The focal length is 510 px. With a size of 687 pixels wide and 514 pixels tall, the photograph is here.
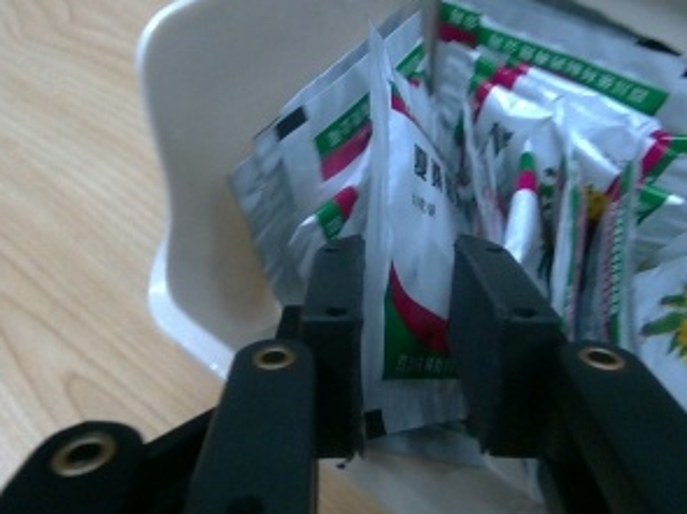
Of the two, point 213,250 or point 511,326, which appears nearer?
point 511,326

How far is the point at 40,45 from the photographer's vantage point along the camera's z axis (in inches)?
10.32

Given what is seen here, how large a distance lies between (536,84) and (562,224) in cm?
4.5

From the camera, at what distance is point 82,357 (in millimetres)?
169

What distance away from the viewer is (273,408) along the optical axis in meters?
0.06

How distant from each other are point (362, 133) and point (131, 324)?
0.10 meters

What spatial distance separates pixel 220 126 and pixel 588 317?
103 mm

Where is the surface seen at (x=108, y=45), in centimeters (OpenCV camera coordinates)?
(-12.2, -11.0, 26.5)

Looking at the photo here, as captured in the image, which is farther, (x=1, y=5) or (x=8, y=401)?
(x=1, y=5)

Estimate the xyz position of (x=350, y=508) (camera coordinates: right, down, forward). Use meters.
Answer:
(0.002, 0.074, 0.148)

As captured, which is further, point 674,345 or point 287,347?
point 674,345

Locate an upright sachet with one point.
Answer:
(408, 212)

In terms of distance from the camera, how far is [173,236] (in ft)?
0.39

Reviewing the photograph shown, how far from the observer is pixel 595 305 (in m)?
0.13

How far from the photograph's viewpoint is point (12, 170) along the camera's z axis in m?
0.21

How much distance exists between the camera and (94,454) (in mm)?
59

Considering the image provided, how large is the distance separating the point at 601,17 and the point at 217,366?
144 millimetres

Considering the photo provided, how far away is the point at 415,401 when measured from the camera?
0.368 feet
